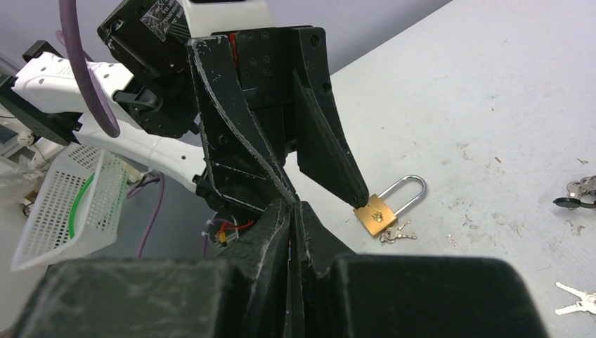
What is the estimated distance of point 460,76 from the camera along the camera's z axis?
0.554 metres

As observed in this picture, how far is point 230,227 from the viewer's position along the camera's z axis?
0.573m

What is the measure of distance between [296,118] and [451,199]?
330mm

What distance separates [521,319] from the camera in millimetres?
30

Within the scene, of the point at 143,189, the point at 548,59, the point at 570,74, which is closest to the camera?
the point at 570,74

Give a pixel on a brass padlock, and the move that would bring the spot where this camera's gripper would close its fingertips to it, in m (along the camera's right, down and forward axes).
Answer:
(376, 213), offset (0.127, 0.050, 0.319)

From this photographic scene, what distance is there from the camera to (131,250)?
27.71 inches

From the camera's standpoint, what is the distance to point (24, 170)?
2.208m

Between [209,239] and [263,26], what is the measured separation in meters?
0.497

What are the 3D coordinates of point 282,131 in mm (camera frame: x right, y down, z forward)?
(-9, -27, 220)

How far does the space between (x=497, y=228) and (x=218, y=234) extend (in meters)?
0.457

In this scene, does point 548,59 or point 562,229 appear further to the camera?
point 548,59

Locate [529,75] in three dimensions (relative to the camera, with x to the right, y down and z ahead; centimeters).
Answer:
(38.2, -15.1, 49.3)

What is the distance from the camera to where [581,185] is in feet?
1.203

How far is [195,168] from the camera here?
476 millimetres

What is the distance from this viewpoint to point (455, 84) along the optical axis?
0.550m

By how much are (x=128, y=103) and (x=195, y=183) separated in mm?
191

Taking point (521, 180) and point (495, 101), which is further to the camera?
point (495, 101)
